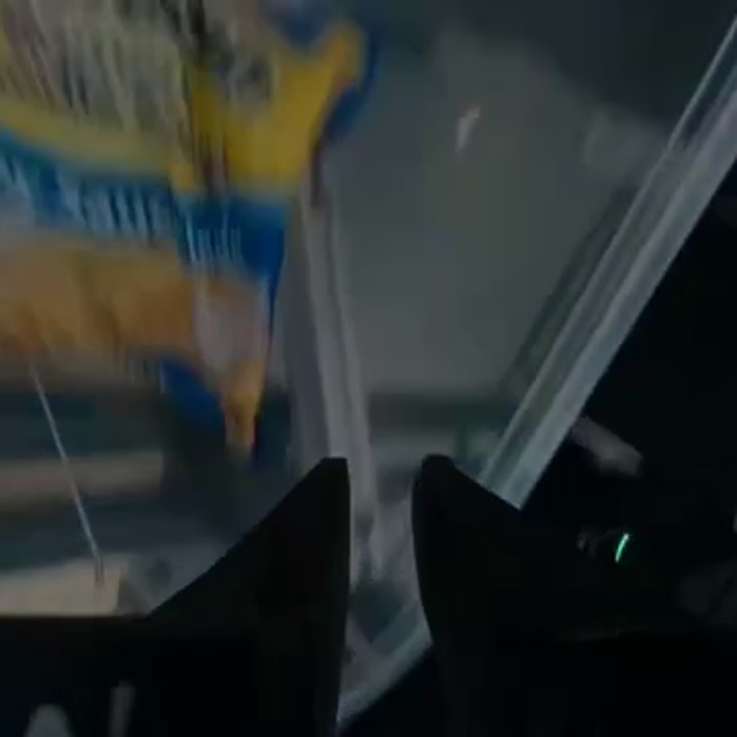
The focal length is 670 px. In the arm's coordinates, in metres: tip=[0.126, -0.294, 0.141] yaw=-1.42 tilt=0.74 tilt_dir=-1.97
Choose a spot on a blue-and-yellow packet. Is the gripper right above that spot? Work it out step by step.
Blue-and-yellow packet: at (74, 136)
Spot straight below the gripper: (68, 193)
Error right in the picture ≈ 0.005 m
Error up in the picture ≈ 0.015 m
Picture right, in the arm's axes = (cos(yaw), sin(yaw)) = (cos(-1.42), sin(-1.42)) = (0.150, -0.989)
Picture up, in the arm's axes = (-sin(yaw), cos(yaw)) = (0.989, 0.150)
Move = error right × picture right + error up × picture up = 0.005 × (0.150, -0.989) + 0.015 × (0.989, 0.150) = (0.016, -0.003) m
Goal = tip + move = (0.126, -0.294) + (0.016, -0.003) = (0.142, -0.297) m
Length of the move = √(0.016² + (-0.003)²) = 0.016 m
Lined up (within 0.02 m)? 0.016 < 0.02, so yes
